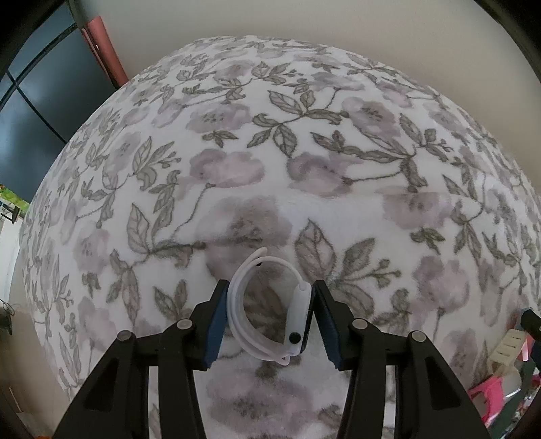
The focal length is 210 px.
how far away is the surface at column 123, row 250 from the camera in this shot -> 5.9 inches
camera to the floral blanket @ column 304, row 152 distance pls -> 6.6 inches
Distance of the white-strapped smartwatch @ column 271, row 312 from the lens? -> 4.9 inches
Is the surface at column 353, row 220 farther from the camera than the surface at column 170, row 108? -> no
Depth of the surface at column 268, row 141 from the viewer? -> 6.9 inches
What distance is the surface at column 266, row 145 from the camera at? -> 6.8 inches
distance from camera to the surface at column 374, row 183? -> 5.9 inches
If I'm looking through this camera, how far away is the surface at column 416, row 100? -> 7.4 inches
